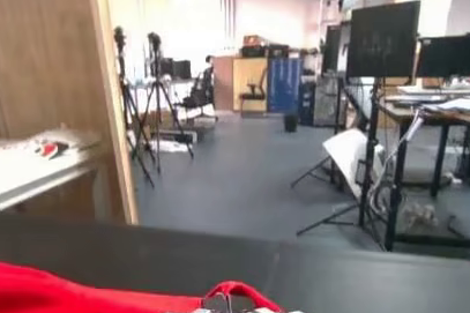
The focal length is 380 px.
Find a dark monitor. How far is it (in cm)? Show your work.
Position in the image: (381, 52)
Endpoints: (350, 36), (414, 41)
Span in the image = sqrt((414 - 350)^2 + (41 - 36)^2) = 64 px
Real span: about 30.9 cm
Depth = focal length * real span / span in the image = 380 * 30.9 / 64 = 183.5 cm
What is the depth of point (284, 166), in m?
3.937
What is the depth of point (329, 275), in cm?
41.4
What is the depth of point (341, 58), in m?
2.640
